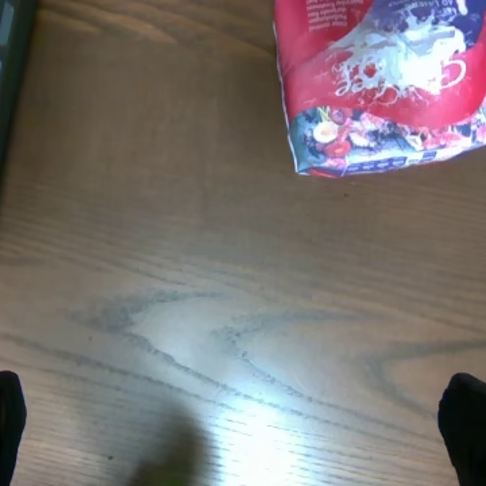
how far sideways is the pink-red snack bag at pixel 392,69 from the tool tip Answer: Should be 9.8 centimetres right.
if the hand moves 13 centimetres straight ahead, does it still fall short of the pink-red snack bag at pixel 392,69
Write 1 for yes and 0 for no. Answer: 1
